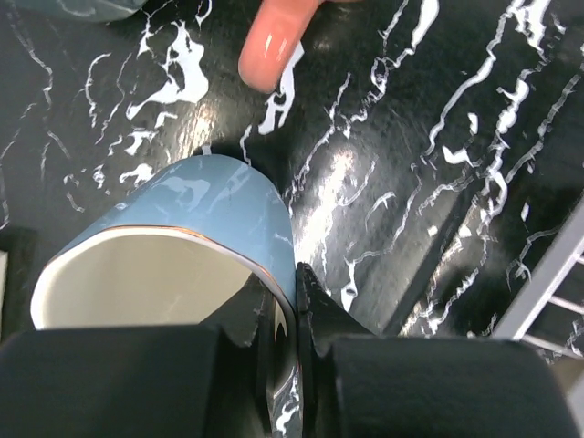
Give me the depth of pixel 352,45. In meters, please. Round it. Estimated at 0.19 meters.
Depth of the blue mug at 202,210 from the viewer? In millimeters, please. About 108 millimeters.
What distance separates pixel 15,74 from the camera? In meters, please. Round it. That's 0.19 meters.
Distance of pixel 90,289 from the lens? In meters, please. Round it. The depth is 0.12 meters.
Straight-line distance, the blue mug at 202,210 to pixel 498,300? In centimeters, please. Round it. Around 22 centimeters, point to point.
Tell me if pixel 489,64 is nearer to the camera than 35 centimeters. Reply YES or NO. YES
